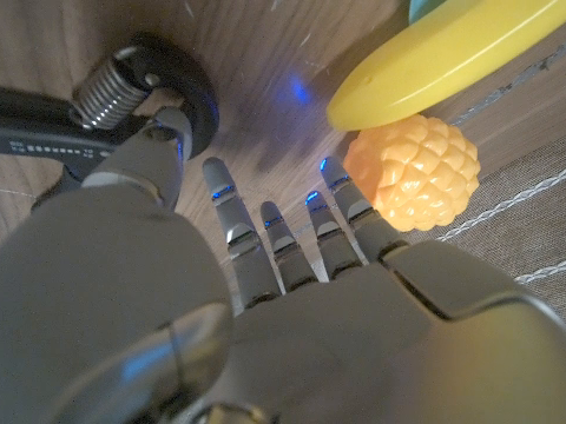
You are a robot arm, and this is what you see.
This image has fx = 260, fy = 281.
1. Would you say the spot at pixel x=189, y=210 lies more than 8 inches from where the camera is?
yes
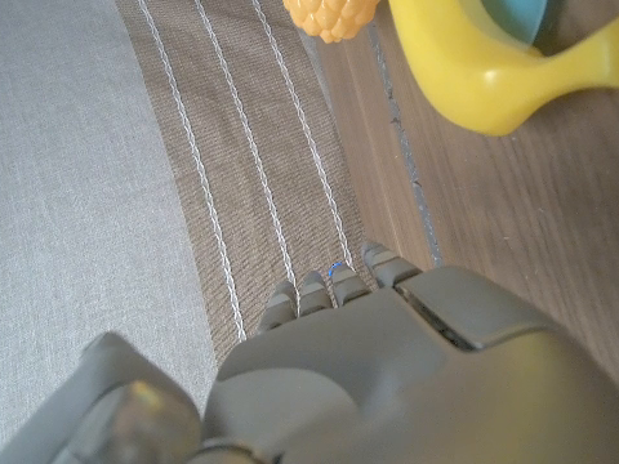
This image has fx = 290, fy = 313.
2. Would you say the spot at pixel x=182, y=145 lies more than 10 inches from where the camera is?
yes
